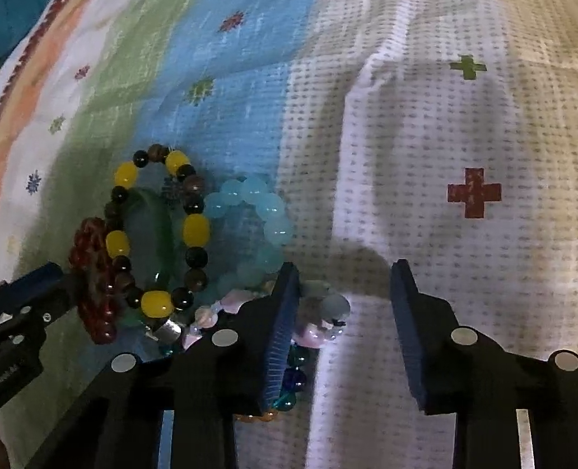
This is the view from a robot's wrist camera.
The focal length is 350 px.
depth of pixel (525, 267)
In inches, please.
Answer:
About 3.8 inches.
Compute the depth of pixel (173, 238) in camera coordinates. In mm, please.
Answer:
About 154 millimetres.
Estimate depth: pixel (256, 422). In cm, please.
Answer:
About 12.3 centimetres.
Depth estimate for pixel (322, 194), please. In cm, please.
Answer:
About 13.3 centimetres.
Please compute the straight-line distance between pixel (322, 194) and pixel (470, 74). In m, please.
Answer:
About 0.081 metres.
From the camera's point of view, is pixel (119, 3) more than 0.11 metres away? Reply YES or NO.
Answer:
YES.
